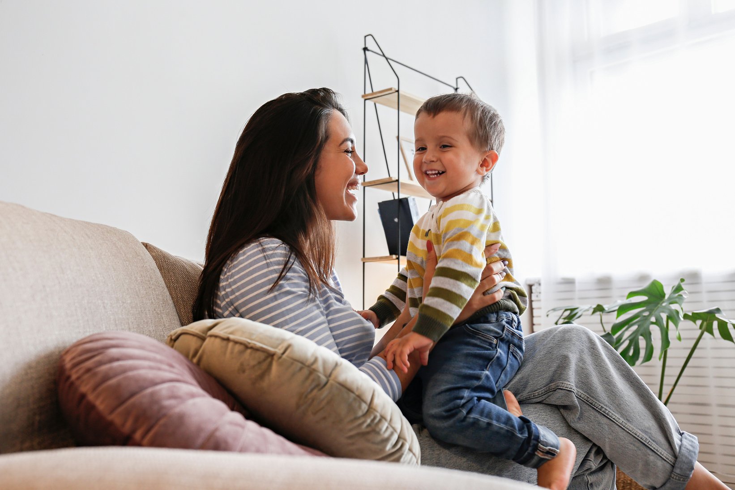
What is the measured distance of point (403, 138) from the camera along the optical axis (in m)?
3.13

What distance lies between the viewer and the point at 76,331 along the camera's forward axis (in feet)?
2.57

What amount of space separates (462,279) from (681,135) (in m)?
2.40

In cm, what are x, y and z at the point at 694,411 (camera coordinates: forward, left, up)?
(288, -158, -80)

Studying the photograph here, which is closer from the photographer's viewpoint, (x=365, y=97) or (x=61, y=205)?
(x=61, y=205)

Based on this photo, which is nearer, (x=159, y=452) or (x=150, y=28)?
(x=159, y=452)

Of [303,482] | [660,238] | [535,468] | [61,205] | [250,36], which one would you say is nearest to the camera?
[303,482]

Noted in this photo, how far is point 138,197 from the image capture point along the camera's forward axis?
201 centimetres

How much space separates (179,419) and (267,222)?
72 centimetres

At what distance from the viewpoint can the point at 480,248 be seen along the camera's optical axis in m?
1.25

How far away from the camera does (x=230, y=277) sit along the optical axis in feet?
3.69

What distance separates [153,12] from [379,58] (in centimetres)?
134

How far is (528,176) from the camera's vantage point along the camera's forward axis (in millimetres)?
3637

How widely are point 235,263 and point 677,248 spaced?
8.50ft

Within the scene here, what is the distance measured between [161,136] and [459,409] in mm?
1496

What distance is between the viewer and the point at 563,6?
3.47 meters

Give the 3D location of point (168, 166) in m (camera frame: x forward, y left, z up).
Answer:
(2.12, 0.71, 0.28)

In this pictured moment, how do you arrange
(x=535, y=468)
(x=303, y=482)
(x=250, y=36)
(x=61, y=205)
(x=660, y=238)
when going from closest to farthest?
(x=303, y=482) → (x=535, y=468) → (x=61, y=205) → (x=250, y=36) → (x=660, y=238)

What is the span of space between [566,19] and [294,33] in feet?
5.64

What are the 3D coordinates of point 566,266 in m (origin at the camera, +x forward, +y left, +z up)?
(3.35, -1.12, -0.12)

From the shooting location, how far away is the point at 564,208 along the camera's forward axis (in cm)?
335

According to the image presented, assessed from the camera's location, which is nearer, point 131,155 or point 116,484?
point 116,484

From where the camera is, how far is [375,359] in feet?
3.68
